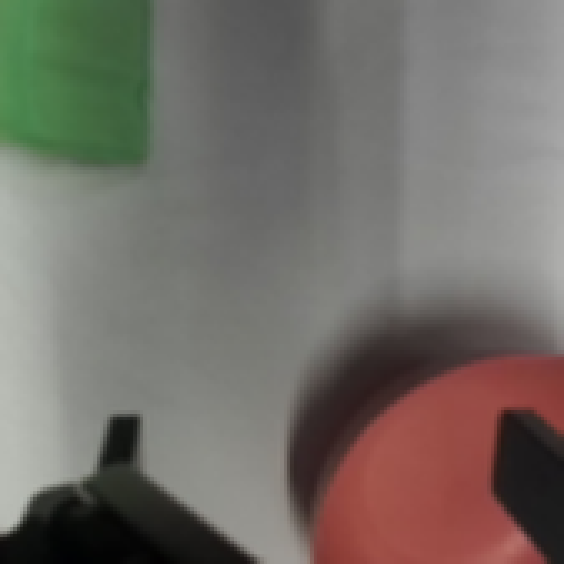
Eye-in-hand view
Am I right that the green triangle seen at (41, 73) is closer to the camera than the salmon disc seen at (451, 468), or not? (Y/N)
Y
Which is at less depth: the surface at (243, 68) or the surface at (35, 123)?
surface at (35, 123)
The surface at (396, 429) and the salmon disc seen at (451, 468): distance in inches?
1.5
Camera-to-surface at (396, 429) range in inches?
13.4
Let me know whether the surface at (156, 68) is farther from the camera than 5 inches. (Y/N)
Y
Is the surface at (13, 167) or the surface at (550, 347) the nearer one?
surface at (13, 167)
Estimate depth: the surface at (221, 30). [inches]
12.2
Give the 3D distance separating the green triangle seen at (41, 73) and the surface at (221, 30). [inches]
3.4
